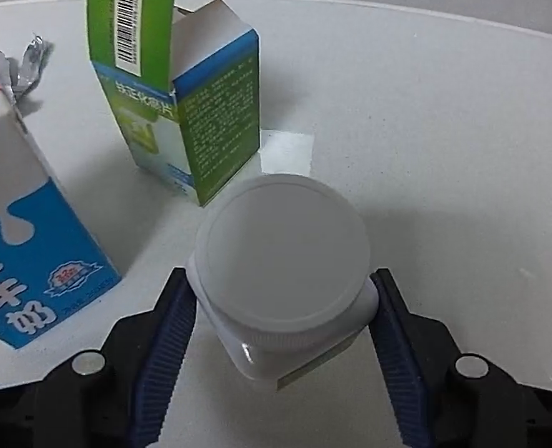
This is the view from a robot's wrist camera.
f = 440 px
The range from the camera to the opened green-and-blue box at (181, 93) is 149mm.
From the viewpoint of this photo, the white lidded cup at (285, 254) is 88mm away.
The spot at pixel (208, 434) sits 157mm from the camera.
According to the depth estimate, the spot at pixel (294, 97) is 246mm from the camera.
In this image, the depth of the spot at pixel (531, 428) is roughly 64mm.
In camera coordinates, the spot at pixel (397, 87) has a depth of 252mm.
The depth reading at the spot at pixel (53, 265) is 152mm.
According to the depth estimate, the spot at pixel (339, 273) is 85mm from the camera.
